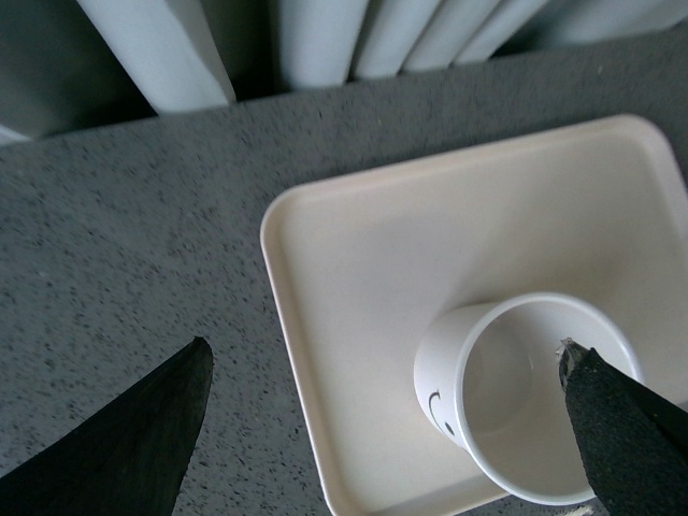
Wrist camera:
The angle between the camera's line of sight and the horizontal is 77 degrees.
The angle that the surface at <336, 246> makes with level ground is 1 degree.
